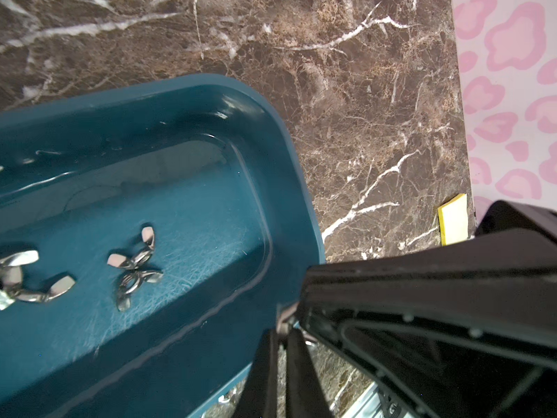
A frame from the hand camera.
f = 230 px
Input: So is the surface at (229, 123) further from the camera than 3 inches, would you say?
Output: Yes
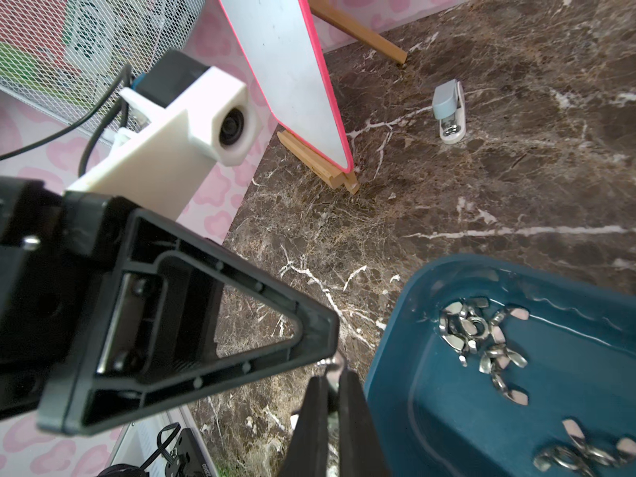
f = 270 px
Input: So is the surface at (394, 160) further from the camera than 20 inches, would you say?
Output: No
